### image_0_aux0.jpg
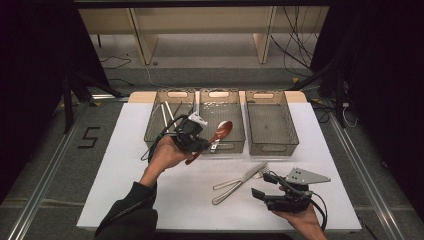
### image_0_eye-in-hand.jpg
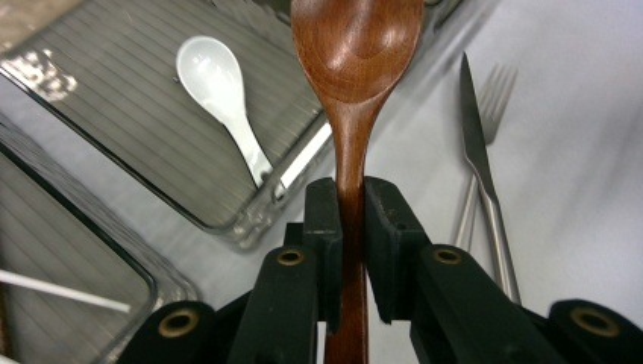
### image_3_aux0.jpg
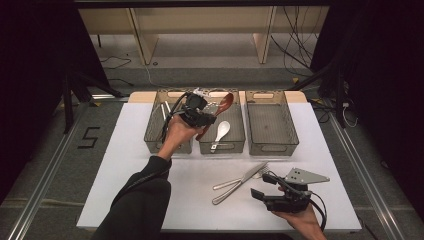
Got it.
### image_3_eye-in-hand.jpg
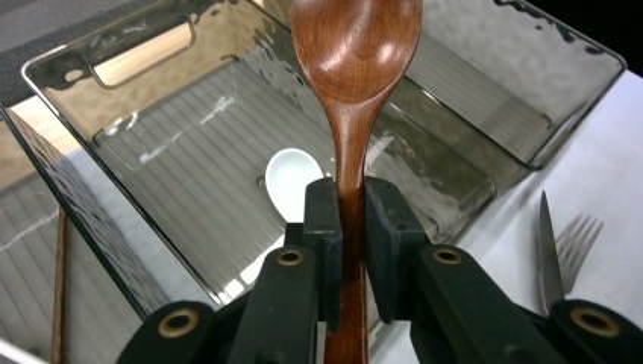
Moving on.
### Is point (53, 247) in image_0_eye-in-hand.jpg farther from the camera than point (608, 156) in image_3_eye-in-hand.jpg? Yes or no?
no

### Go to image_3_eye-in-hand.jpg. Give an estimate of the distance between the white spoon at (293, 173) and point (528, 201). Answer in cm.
20.0cm

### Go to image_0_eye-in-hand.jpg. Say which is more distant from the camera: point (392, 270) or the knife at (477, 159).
the knife at (477, 159)

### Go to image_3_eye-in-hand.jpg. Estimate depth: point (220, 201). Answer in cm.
25.3cm

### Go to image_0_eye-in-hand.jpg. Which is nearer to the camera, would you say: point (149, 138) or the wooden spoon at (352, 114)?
the wooden spoon at (352, 114)

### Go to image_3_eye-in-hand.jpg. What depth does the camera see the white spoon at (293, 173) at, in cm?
24.1cm

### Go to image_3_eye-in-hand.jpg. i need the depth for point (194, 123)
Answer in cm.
28.4cm

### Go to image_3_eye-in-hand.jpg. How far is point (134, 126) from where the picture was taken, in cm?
27.8cm

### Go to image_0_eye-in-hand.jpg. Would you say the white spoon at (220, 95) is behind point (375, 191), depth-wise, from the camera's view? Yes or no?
yes

